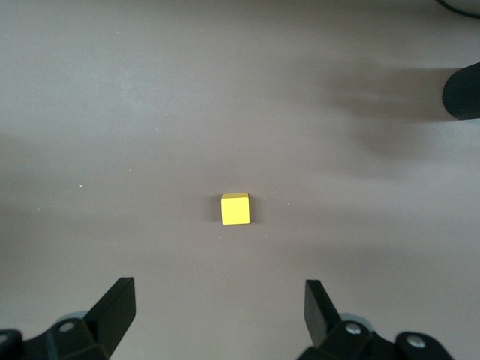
1. Not the length, the width: how wide is the block at x=235, y=208?
Approx. 2.0 inches.
